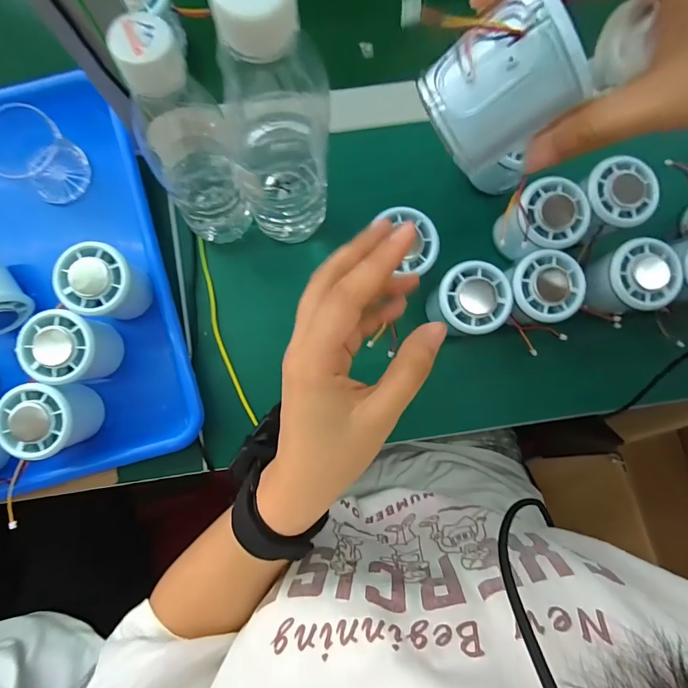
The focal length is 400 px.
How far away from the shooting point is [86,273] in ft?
0.956

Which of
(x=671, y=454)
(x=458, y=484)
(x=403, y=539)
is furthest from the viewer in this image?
(x=671, y=454)

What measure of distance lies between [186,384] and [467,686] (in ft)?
0.878

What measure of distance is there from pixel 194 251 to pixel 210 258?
0.050 ft

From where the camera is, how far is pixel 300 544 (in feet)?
0.760

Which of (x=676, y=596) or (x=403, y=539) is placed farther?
(x=403, y=539)

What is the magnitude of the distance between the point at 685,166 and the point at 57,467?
58.7 cm

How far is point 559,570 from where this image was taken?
23.6 centimetres

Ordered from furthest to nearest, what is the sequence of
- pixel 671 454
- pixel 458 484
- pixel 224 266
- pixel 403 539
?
1. pixel 671 454
2. pixel 458 484
3. pixel 224 266
4. pixel 403 539

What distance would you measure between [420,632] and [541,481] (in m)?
0.371

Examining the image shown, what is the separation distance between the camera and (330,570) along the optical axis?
0.853 feet

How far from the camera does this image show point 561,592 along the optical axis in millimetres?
221

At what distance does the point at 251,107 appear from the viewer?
270mm

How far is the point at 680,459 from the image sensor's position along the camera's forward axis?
2.091ft

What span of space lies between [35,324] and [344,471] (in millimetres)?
261

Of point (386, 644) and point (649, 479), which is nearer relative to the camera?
point (386, 644)

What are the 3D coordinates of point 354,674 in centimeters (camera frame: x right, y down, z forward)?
(0.5, 16.6, 19.7)

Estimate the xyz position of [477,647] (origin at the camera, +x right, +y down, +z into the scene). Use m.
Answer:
(0.067, 0.154, 0.202)

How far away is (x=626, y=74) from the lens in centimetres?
17.1

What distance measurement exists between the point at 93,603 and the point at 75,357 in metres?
0.487

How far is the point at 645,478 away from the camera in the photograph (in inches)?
27.01

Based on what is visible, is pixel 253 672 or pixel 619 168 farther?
pixel 619 168

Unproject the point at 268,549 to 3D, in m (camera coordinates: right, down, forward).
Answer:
(-0.045, 0.121, 0.231)
